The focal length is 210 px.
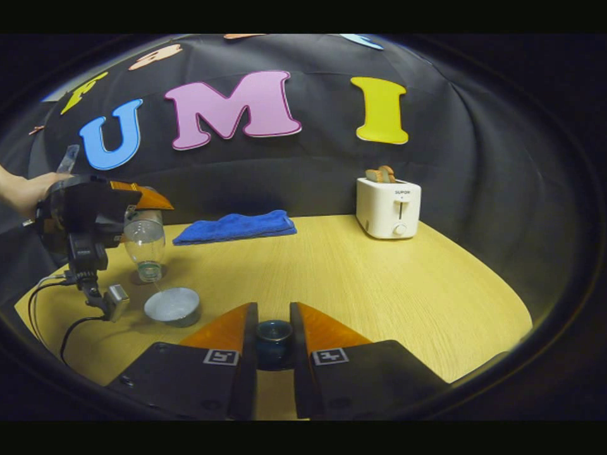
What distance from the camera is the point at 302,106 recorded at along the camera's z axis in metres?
0.458

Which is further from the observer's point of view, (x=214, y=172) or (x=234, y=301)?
(x=214, y=172)

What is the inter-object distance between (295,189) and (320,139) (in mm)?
186

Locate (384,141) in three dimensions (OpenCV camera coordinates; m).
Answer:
(0.248, -0.285, 0.520)

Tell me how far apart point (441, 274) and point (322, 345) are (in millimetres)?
359

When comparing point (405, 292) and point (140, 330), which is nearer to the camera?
point (140, 330)

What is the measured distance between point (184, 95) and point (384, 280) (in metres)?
0.725

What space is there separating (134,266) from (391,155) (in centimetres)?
81.0

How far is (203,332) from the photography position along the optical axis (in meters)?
0.086

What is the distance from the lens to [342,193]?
615 mm

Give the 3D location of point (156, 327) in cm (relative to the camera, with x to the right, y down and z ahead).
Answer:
(-21.6, 17.5, 21.1)

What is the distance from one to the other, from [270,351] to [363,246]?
40.2cm

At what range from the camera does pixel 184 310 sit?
8.67 inches

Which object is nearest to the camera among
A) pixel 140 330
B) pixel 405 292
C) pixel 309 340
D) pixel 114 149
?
pixel 309 340

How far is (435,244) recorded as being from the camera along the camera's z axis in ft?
1.450

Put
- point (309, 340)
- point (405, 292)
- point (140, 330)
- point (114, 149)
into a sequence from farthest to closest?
point (114, 149), point (405, 292), point (140, 330), point (309, 340)

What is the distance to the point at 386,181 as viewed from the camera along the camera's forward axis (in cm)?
47.4

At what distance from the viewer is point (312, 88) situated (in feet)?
1.416

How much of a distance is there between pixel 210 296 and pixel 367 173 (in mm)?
516

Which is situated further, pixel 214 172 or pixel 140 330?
pixel 214 172

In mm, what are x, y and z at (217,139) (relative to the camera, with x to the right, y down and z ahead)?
(-231, -282, 480)

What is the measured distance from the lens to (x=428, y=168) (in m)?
0.561

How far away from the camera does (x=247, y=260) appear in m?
0.427
